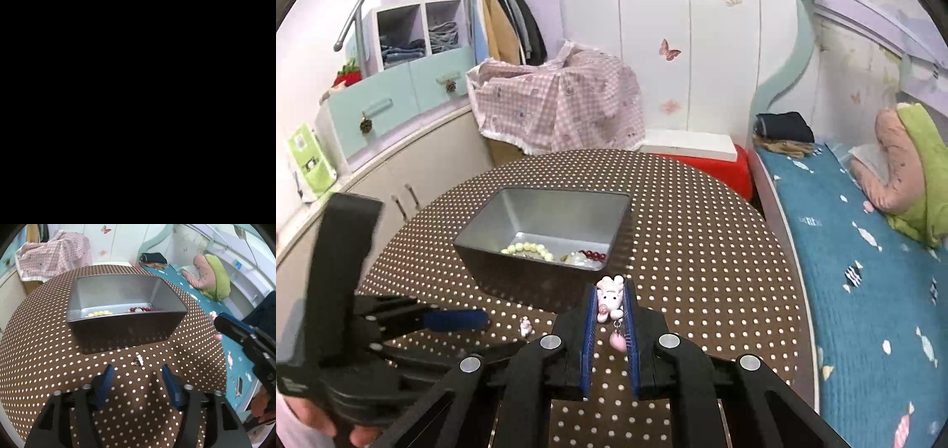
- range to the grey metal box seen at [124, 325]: 11.0 cm.
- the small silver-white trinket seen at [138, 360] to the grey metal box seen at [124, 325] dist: 6.0 cm.
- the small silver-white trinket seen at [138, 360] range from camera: 14.9 cm.
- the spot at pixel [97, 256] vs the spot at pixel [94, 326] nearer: The spot at pixel [94, 326].
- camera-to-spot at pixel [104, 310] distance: 18.4 cm.
